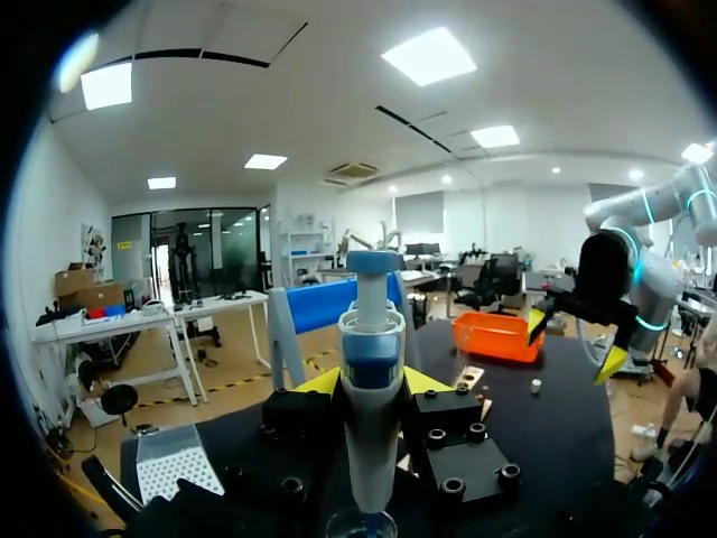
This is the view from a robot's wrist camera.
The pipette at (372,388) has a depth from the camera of 0.08m.
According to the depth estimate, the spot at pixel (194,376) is 1.70m from the camera.
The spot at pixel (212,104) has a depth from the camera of 1.48m.
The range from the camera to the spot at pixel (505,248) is 4.67m.
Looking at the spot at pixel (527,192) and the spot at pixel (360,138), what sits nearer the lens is the spot at pixel (360,138).
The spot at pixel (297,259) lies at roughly 4.82m from the camera.
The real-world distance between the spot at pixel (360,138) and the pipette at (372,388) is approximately 3.48m.
